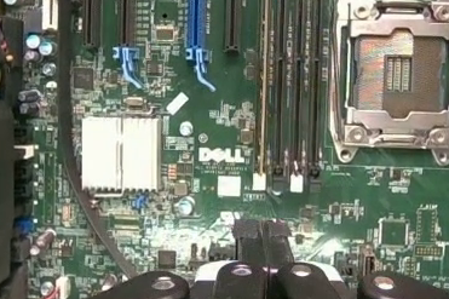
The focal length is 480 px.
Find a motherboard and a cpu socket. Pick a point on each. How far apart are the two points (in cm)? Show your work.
Motherboard: pixel (295, 58), depth ≈ 27.4 cm
Cpu socket: pixel (398, 57), depth ≈ 27.1 cm
Difference across the image ≈ 5.8 cm
Depth difference = 27.4 − 27.1 = 0.3 cm
Straight-line distance = √(difference across the image² + depth difference²) = √(5.8² + 0.3²) = 5.8 cm
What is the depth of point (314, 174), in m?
0.264
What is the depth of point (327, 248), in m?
0.279
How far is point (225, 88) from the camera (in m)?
0.279
